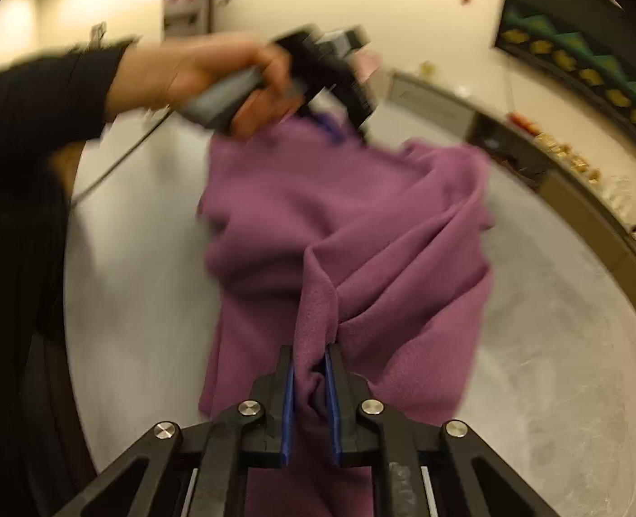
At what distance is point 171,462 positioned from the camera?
0.047 metres

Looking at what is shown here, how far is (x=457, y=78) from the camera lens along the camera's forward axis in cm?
126.7

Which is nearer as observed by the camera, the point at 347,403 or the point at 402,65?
the point at 347,403

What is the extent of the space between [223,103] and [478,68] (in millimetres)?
1722

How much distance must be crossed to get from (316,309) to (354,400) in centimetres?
4.7

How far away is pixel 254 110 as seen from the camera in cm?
16.8

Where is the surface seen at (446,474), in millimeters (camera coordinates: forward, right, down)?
(49, 34, 53)

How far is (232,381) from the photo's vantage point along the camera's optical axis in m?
0.129

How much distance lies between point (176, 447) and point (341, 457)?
0.142 feet

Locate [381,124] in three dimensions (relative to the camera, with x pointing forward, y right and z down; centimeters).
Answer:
(40.8, 10.4, -21.8)

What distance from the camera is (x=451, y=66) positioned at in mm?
1253

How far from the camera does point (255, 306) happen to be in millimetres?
161

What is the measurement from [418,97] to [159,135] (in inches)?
55.83

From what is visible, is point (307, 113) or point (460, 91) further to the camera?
point (460, 91)

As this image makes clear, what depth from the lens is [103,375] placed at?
0.128m

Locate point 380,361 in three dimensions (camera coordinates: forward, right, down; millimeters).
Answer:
(139, 34, 54)

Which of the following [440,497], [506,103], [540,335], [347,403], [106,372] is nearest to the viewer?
[440,497]

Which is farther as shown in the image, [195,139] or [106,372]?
[195,139]

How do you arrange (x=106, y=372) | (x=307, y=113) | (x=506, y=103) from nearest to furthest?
1. (x=106, y=372)
2. (x=307, y=113)
3. (x=506, y=103)

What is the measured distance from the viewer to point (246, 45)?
0.149 metres

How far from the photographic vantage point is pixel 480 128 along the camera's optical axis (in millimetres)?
1157

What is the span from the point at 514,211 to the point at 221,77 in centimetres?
34.2

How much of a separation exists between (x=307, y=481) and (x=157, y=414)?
92 mm
